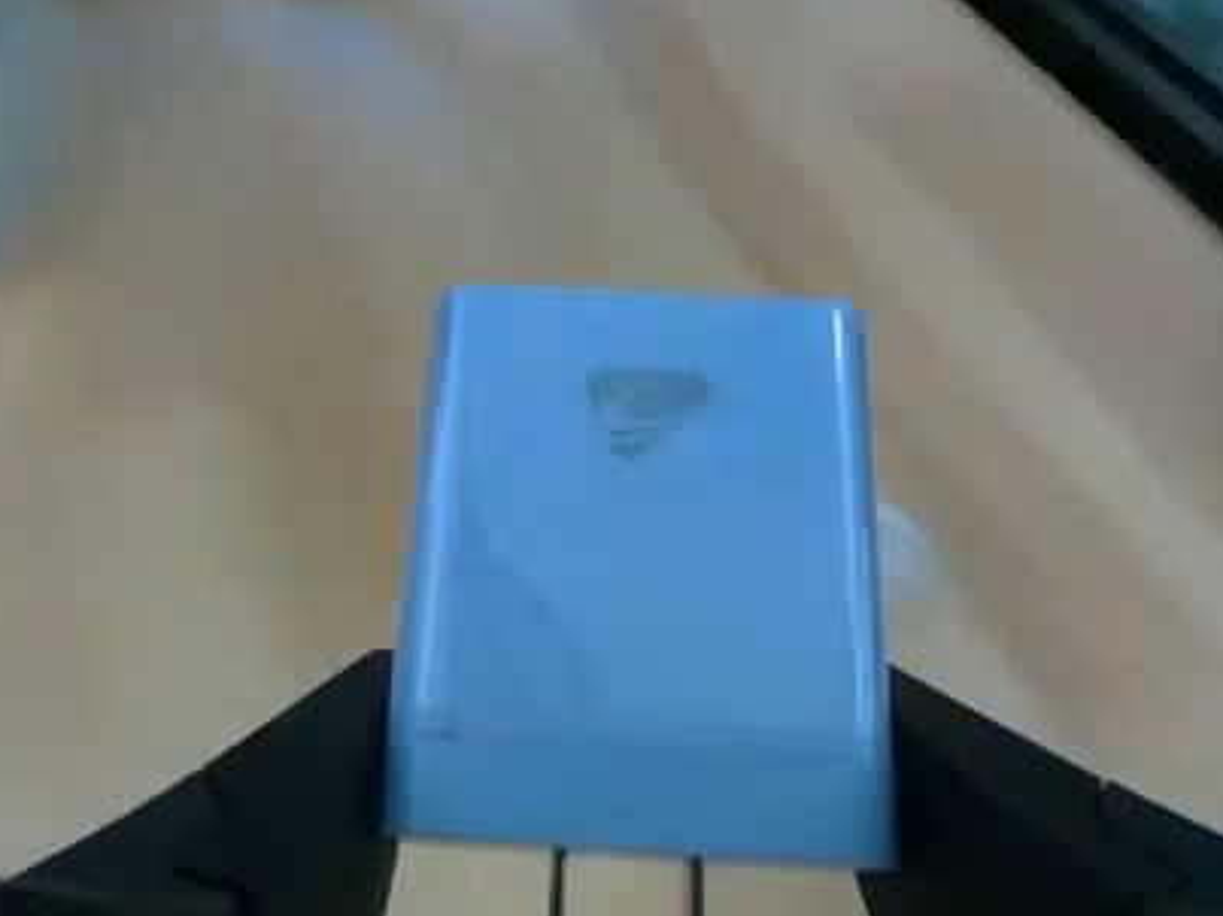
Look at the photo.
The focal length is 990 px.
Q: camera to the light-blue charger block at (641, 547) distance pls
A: ~88 millimeters
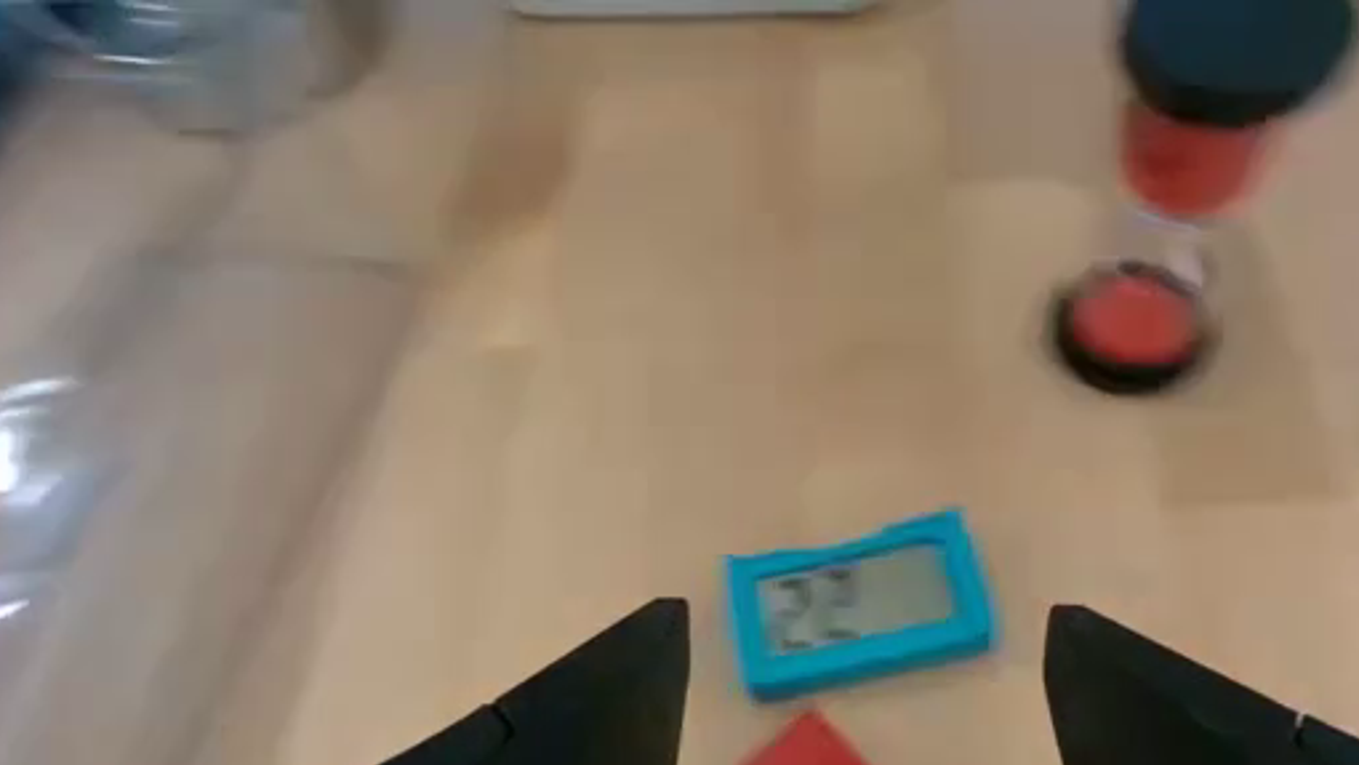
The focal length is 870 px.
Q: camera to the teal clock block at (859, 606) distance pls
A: ~213 millimeters
